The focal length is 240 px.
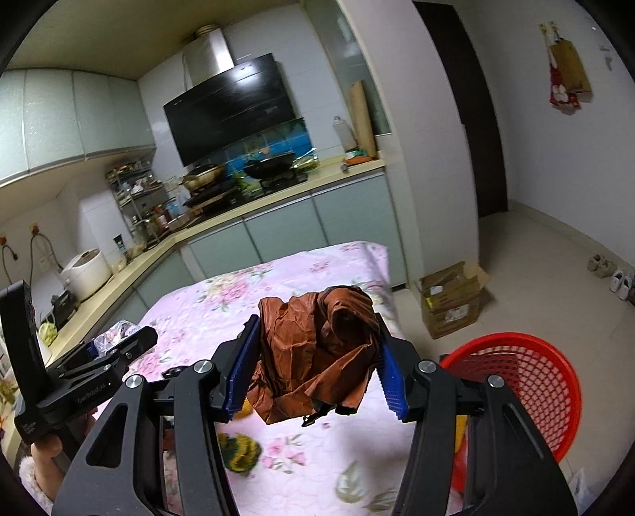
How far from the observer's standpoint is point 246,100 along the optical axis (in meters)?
1.268

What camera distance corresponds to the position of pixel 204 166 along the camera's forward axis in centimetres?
131.8

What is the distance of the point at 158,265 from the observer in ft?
3.356

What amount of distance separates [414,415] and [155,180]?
1.917 meters

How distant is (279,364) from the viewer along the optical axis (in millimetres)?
98

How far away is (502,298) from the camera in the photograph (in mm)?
1001

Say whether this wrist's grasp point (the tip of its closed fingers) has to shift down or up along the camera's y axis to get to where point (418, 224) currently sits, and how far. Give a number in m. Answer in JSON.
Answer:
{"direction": "up", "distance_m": 0.184}

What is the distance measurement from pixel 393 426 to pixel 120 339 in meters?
0.267

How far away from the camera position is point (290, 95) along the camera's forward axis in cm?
135.8

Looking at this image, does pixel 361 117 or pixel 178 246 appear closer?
pixel 361 117

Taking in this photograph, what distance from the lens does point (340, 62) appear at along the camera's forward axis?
101.8 centimetres

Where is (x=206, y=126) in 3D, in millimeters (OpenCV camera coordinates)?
(-720, -884, 1321)

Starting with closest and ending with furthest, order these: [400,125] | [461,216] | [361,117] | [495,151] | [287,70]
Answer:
[400,125] → [461,216] → [361,117] → [287,70] → [495,151]

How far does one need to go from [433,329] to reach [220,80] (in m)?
1.888

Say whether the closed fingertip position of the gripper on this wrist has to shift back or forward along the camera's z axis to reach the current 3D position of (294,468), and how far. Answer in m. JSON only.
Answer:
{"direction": "forward", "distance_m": 0.043}

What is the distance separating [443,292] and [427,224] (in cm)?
29.5

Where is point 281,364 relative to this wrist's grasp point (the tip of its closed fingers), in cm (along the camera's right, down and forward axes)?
(-1.6, 0.8, -3.2)

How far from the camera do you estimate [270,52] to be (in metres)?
1.119

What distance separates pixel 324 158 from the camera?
1559 millimetres

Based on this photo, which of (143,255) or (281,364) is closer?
(281,364)

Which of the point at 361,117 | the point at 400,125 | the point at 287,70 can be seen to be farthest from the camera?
the point at 287,70

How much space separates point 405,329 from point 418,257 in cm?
36.6

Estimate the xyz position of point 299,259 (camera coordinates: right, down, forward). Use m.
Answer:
(-0.038, -0.003, 0.590)

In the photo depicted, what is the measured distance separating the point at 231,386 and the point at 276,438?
0.683 ft

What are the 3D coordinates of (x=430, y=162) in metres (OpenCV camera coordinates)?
(0.446, -0.380, 0.819)

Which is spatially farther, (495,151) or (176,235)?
(495,151)

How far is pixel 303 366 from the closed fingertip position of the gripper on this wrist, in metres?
0.038
